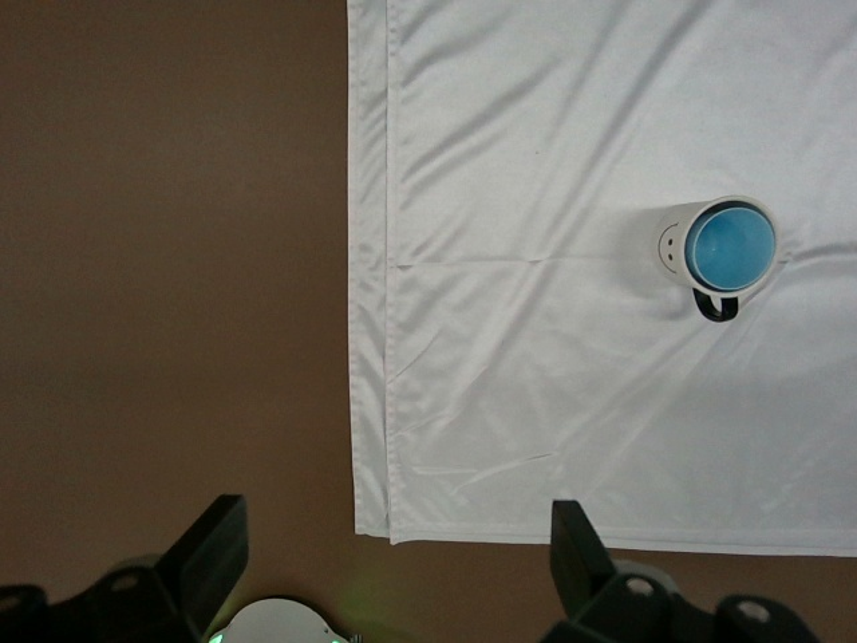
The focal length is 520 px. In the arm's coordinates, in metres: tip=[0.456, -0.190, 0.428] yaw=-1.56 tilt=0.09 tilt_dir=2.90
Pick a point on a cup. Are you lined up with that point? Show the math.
Cup: at (715, 247)
Going straight down, the gripper lands at: (432, 317)
Gap right in the picture ≈ 0.271 m
Gap up in the picture ≈ 0.076 m
Picture right, in the arm's axes = (cos(yaw), sin(yaw)) = (cos(-1.56), sin(-1.56)) = (0.011, -1.000)
Picture up, in the arm's axes = (-sin(yaw), cos(yaw)) = (1.000, 0.011)
Move = gap right × picture right + gap up × picture up = 0.271 × (0.011, -1.000) + 0.076 × (1.000, 0.011) = (0.079, -0.270) m
Target = tip + move = (0.456, -0.190) + (0.079, -0.270) = (0.535, -0.460) m
Distance to move = √(0.079² + (-0.270)²) = 0.281 m
Lined up (within 0.02 m)? 0.281 ≥ 0.02, so no
